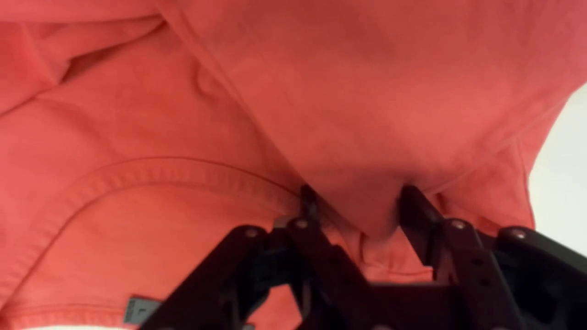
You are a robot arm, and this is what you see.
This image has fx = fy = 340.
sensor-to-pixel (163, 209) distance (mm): 168
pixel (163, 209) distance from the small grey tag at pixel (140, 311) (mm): 58
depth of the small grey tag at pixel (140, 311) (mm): 177
